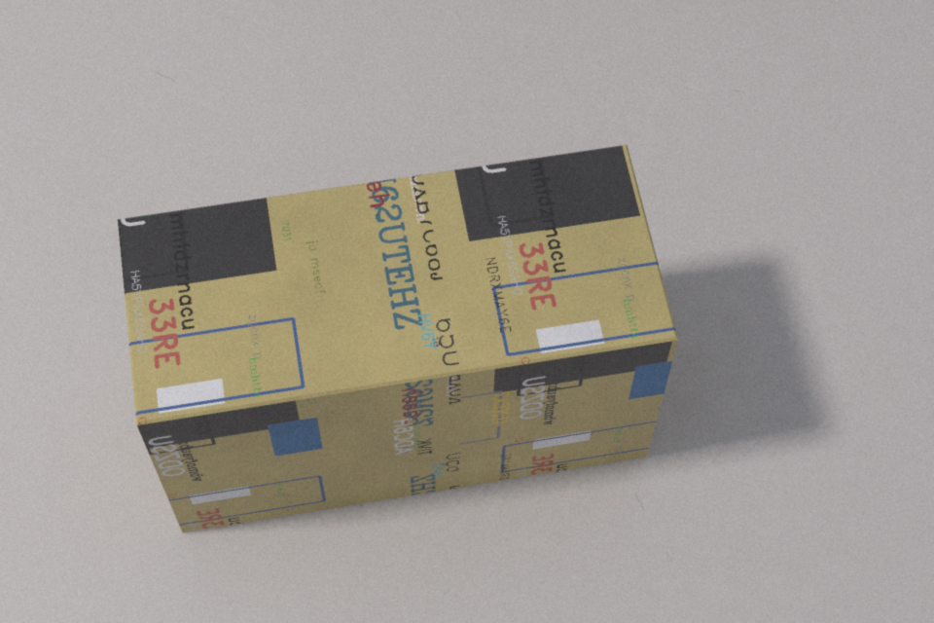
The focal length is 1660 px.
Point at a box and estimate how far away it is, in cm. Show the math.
Location: (396, 336)
Endpoints: (132, 378), (668, 299)
Size in the image = √((668 - 132)² + (378 - 299)²) = 542 px
True size ≈ 15.6 cm
Depth = focal length · true size / size in the image = 1660 · 15.6 / 542 = 47.8 cm
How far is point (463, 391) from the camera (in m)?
0.48
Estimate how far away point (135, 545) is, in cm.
54.2
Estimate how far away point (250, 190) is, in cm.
60.5
